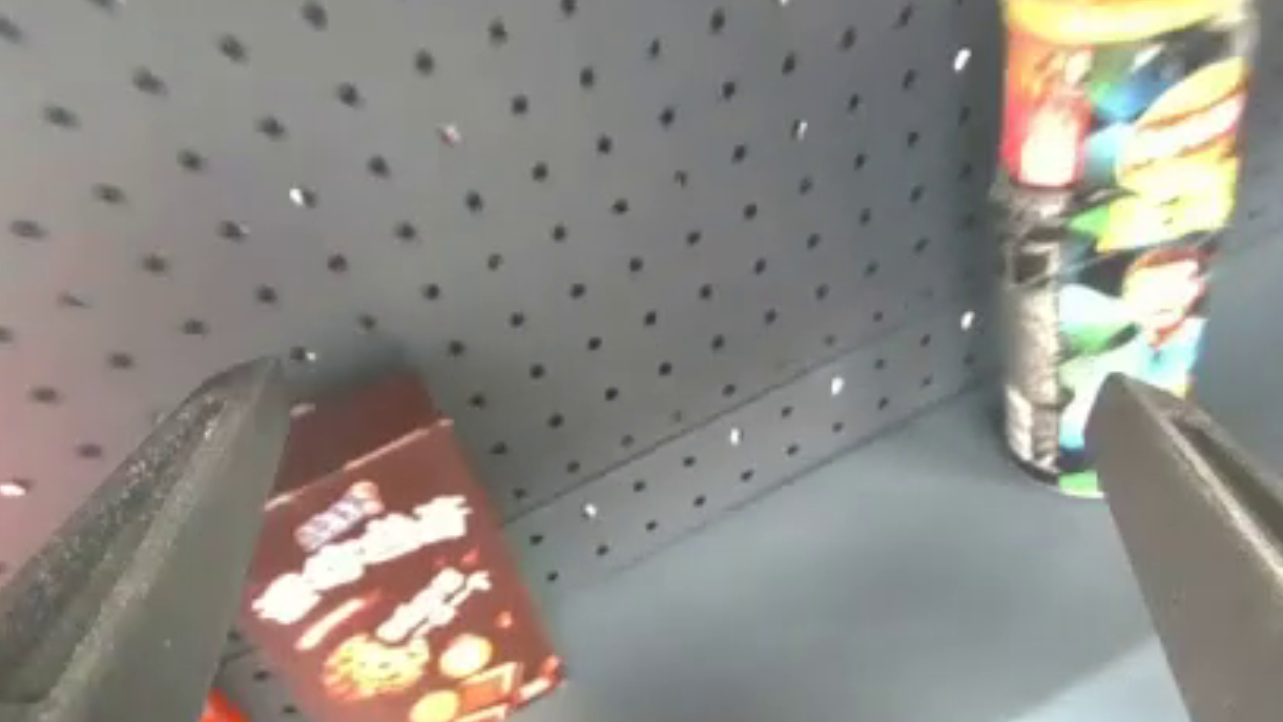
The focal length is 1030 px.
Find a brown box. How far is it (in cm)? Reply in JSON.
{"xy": [392, 622], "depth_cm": 36.2}
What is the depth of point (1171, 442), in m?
0.101
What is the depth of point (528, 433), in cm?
40.6
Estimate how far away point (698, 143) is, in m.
0.369
